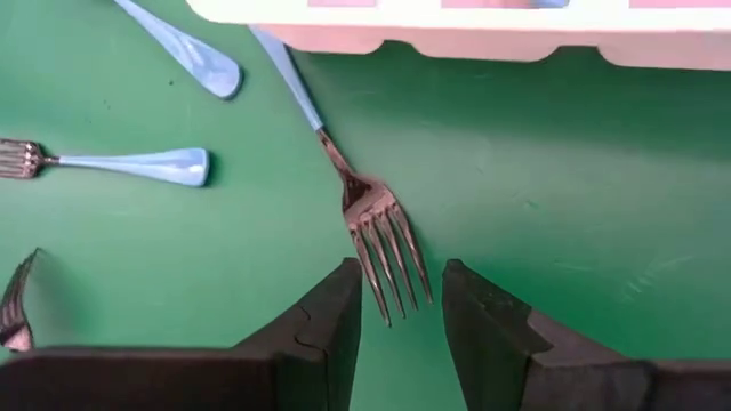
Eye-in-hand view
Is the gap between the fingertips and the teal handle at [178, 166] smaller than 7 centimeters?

no

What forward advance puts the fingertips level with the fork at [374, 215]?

1.3 inches

